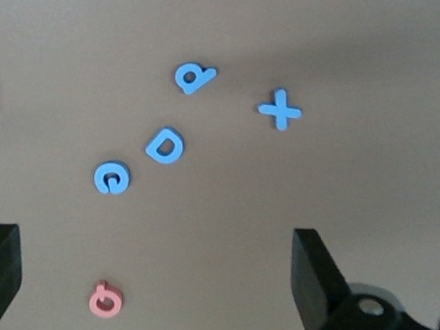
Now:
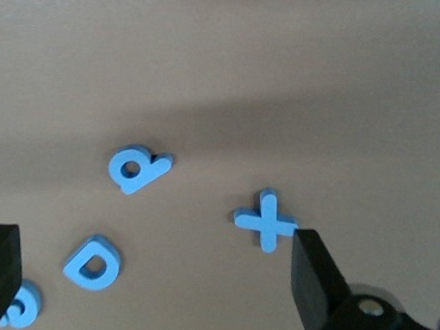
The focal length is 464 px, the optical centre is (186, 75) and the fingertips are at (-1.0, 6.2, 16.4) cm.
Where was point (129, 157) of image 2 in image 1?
[188, 69]
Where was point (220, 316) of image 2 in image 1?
[251, 179]
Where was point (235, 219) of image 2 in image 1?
[258, 108]
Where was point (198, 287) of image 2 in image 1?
[236, 159]
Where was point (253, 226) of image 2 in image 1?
[270, 112]
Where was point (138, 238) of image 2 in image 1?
[195, 125]
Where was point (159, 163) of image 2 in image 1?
[208, 72]
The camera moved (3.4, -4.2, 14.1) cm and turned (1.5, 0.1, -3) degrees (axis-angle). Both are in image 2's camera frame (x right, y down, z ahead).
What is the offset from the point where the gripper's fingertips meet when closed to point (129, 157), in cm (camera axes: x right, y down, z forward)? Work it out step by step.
Same point in image 1: (188, 69)
Lens distortion: small
Without the rotation = (188, 69) rotated by (-1.5, -0.1, 3) degrees = (187, 81)
Disparity in y = 81 - 157 = -76 px
Pixels from centre = 81 - 75 = 6 px
Depth = (focal length * move down - pixels from centre * move ahead) / disparity = (464 * (-4.2) - 6 * 14.1) / (-76) = (-1948.8 - 84.6) / (-76) = -2033.4 / (-76) = 26.8 cm
Right of the camera = (x - centre x) * depth / focal length = (129 - 186) * 26.8 / 464 = -3.3 cm
Down from the camera = (y - centre y) * depth / focal length = (157 - 75) * 26.8 / 464 = 4.7 cm
From the fingertips = (right, down, depth) - fingertips = (-3.3, 4.7, 26.8) - (-1.0, 6.2, 16.4) = (-2.3, -1.5, 10.4) cm
Would the fingertips close on that exact spot? no
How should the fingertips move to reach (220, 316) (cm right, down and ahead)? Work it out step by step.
Same point in image 1: (251, 179)
Lens distortion: small
Without the rotation = (251, 179) rotated by (-1.5, -0.1, 3) degrees = (245, 195)
Disparity in y = 195 - 316 = -121 px
Pixels from centre = 195 - 75 = 120 px
Depth = (focal length * move down - pixels from centre * move ahead) / disparity = (464 * (-4.2) - 120 * 14.1) / (-121) = (-1948.8 - 1692) / (-121) = -3640.8 / (-121) = 30.1 cm
Right of the camera ~ 2.2 cm
Down from the camera ~ 15.8 cm
From the fingertips = (right, down, depth) - fingertips = (2.2, 15.8, 30.1) - (-1.0, 6.2, 16.4) = (3.2, 9.6, 13.7) cm
Would the fingertips close on that exact spot? no
